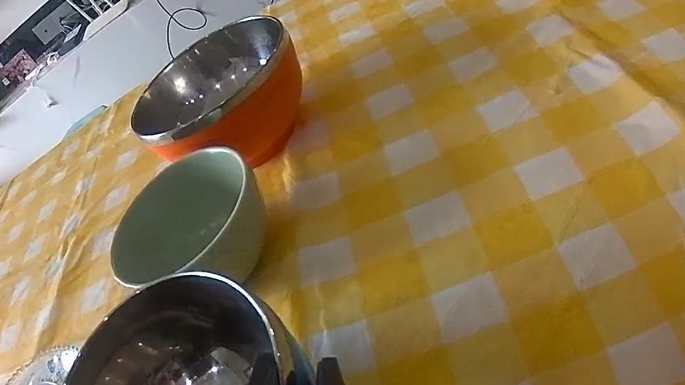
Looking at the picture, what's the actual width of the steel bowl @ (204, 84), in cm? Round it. 11 centimetres
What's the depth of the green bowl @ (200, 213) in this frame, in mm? 304 millimetres
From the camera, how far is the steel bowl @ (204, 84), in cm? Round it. 36 centimetres
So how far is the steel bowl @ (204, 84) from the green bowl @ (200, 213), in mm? 115 millimetres
